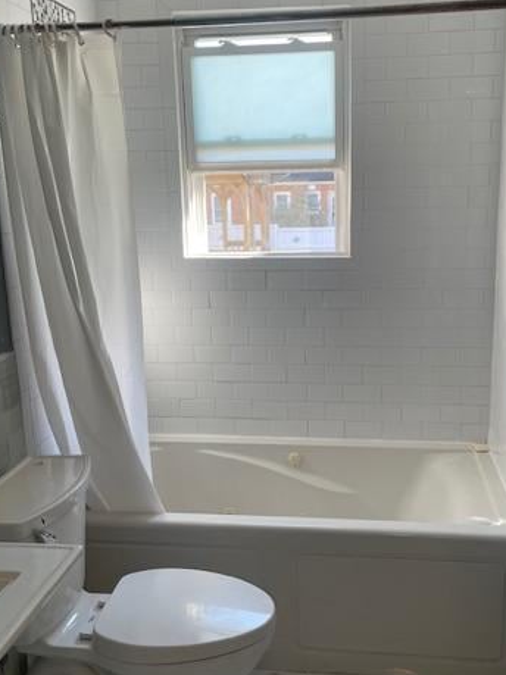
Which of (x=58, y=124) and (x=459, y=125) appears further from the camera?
(x=459, y=125)

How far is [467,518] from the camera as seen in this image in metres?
2.56

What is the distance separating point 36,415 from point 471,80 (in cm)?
215

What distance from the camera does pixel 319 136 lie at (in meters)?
3.04

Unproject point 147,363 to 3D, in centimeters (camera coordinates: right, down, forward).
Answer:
(-50, 13, 337)

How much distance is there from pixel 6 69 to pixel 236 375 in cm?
165

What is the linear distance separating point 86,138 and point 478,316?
1.79 meters

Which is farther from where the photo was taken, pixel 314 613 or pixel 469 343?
pixel 469 343

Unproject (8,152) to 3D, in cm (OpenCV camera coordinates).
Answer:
(-73, -55, 213)

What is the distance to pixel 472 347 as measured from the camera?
306 centimetres

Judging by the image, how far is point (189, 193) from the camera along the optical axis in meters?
3.20

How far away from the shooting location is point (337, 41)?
9.67 ft

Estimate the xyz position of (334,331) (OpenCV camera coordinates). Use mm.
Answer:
(369, -27, 3147)

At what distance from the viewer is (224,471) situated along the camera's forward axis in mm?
3223

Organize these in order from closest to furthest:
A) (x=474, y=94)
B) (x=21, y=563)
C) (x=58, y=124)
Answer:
(x=21, y=563)
(x=58, y=124)
(x=474, y=94)

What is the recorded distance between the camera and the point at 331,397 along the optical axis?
322 cm

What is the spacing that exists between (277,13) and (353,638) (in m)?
2.00

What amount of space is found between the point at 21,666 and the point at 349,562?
1.11 metres

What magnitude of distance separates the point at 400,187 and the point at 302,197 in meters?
0.44

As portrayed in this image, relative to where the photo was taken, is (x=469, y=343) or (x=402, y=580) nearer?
(x=402, y=580)

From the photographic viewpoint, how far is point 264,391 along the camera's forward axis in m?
3.27

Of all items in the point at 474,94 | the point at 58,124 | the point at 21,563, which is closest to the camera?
the point at 21,563

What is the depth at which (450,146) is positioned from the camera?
9.60 feet
